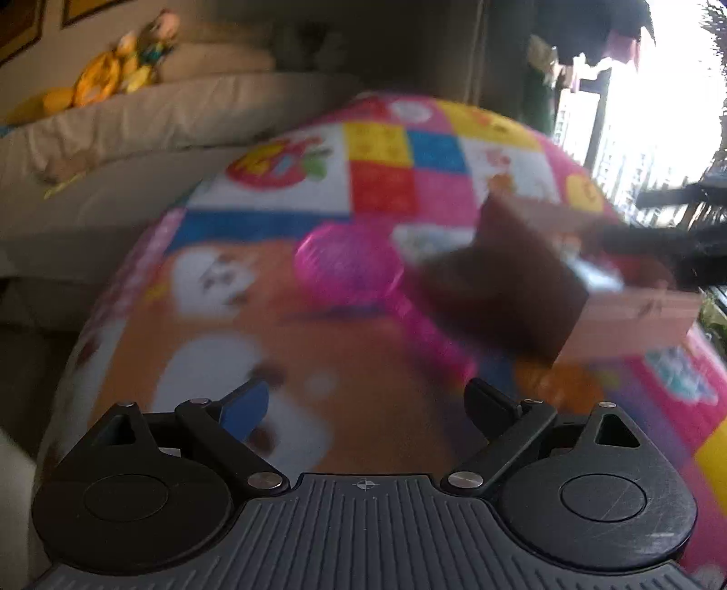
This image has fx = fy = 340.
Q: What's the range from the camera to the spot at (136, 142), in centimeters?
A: 98.5
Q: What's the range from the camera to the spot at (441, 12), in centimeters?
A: 71.4
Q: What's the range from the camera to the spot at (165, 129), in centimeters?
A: 98.6
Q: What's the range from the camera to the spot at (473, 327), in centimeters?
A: 25.5
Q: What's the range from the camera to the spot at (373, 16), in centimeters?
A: 99.2
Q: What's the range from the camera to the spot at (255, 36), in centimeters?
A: 93.9
